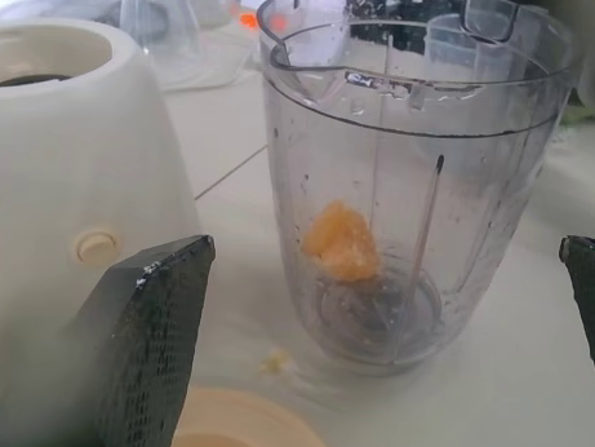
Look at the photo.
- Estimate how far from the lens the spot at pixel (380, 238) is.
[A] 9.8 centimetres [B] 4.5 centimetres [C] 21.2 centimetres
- C
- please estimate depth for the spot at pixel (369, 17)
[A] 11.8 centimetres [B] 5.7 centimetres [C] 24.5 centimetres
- C
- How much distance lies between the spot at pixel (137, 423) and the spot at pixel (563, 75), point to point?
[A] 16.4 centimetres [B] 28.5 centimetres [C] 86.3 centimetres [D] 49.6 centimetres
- A
